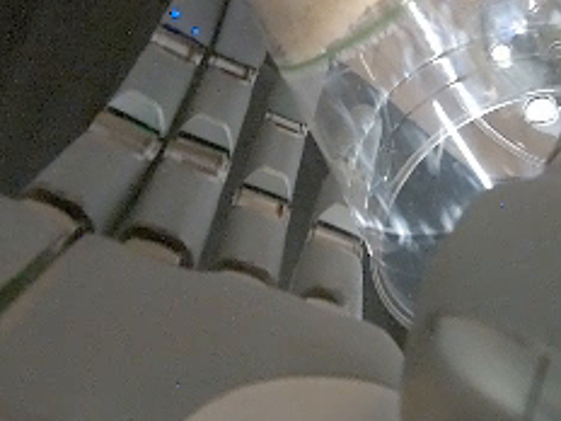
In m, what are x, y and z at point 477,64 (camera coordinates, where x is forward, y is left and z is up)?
(0.104, -0.040, 0.027)

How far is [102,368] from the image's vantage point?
0.195ft

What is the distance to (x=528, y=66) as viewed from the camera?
104 millimetres

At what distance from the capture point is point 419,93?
10.8 cm

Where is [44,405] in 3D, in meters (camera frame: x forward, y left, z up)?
(0.056, 0.023, -0.017)

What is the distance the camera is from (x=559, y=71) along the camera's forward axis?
10.4cm

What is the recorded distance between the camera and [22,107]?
49.4cm

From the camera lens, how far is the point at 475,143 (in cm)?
11.0

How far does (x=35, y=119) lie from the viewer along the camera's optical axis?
1.635ft

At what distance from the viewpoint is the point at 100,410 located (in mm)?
57

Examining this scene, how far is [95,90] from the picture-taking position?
52.6 cm

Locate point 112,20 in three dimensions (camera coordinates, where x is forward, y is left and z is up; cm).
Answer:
(54.0, 17.0, 18.0)
